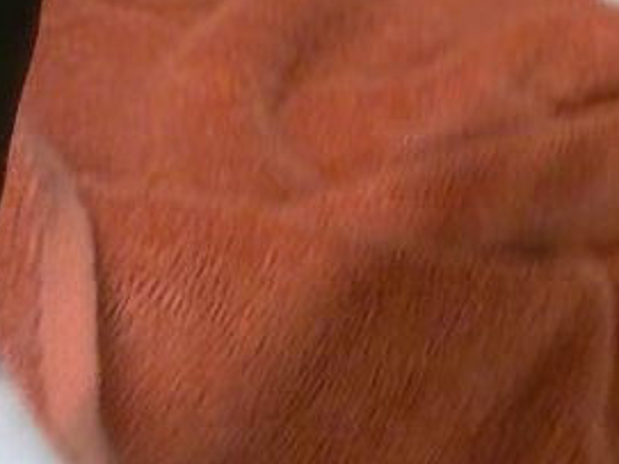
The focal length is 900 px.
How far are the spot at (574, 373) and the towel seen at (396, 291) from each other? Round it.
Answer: 0.05m
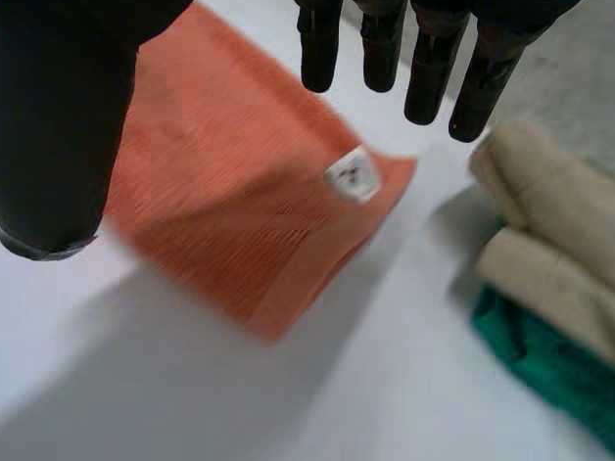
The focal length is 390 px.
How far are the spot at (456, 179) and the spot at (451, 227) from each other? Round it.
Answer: 0.10m
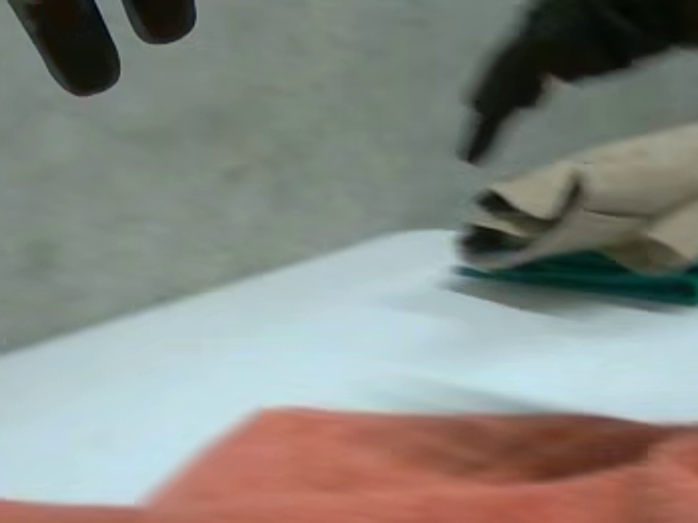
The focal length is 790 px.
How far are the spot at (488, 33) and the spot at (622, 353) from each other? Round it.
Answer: 0.69m
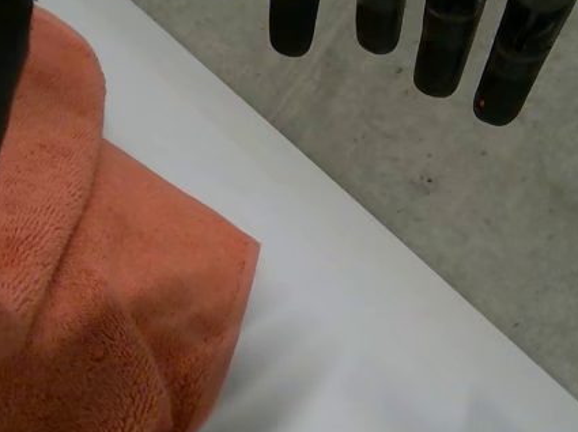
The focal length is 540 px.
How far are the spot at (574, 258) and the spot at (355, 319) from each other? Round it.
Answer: 0.33m
